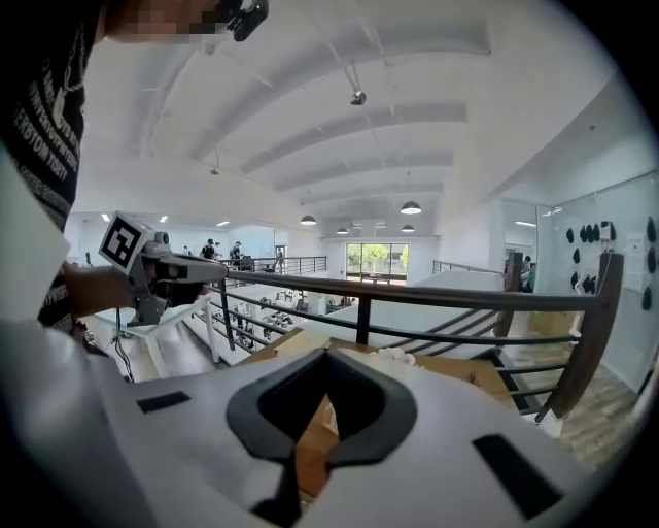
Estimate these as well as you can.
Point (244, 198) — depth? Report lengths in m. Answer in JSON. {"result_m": 4.422}
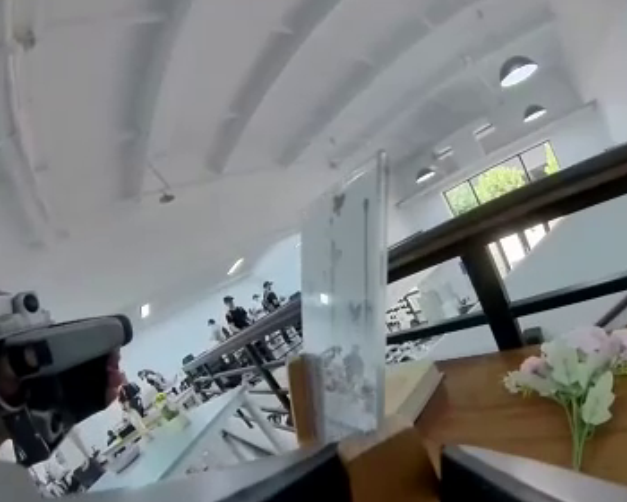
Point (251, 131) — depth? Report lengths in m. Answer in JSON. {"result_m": 4.552}
